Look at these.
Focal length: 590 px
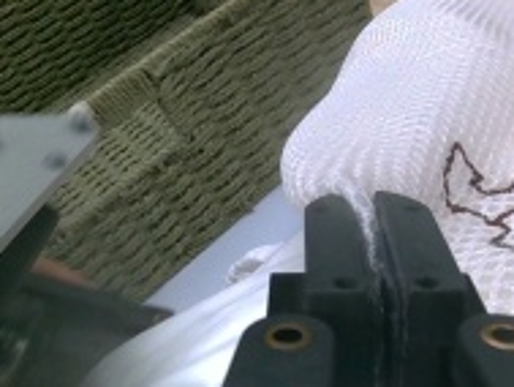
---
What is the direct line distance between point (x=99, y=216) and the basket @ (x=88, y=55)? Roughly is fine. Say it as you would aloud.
twenty-six centimetres
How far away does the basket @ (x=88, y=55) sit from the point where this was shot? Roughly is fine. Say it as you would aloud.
fifty-four centimetres
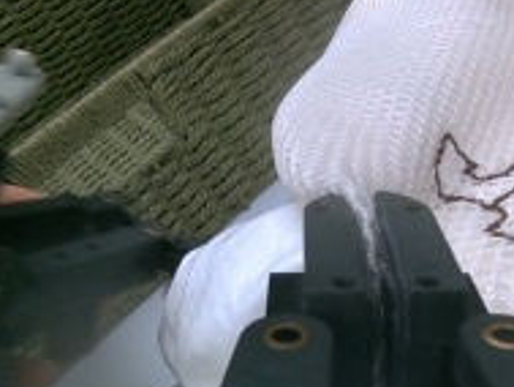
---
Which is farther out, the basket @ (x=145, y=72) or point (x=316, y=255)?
the basket @ (x=145, y=72)
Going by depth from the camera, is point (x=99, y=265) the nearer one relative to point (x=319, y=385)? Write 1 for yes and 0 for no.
0
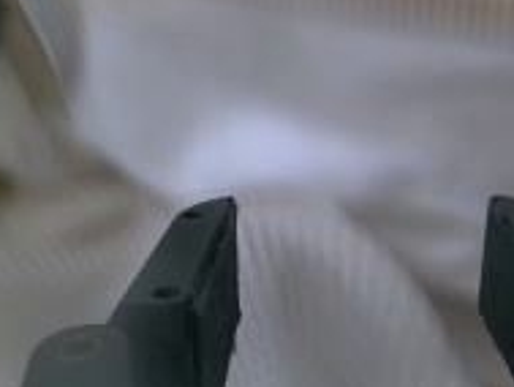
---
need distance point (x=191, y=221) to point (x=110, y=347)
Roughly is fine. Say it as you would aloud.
three centimetres
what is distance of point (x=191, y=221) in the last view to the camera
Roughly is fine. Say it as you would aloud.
ten centimetres
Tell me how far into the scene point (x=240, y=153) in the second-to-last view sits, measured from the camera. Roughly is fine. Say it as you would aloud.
thirty-seven centimetres
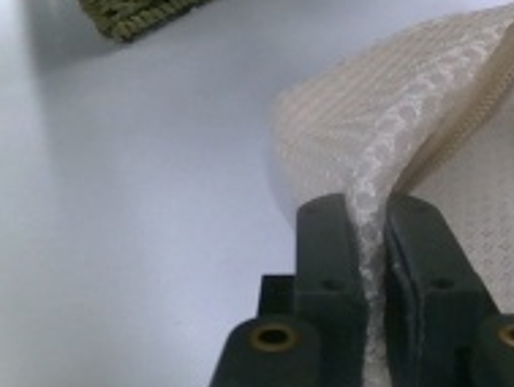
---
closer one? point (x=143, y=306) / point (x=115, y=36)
point (x=143, y=306)
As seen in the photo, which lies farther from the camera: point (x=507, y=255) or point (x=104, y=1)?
point (x=104, y=1)
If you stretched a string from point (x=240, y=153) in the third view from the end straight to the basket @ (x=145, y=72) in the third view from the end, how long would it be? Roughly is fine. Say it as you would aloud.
eight centimetres
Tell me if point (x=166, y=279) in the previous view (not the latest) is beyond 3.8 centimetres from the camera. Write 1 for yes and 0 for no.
1
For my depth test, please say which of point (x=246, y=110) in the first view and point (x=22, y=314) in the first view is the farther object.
point (x=246, y=110) in the first view
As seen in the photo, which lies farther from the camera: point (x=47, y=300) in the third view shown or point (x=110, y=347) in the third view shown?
point (x=47, y=300) in the third view shown
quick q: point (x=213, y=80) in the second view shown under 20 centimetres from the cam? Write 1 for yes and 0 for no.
0
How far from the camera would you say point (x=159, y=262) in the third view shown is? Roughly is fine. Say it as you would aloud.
eight centimetres
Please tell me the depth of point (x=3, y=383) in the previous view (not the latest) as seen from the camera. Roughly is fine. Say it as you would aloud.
sixteen centimetres
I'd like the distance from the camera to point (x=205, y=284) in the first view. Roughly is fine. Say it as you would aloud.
thirty-five centimetres
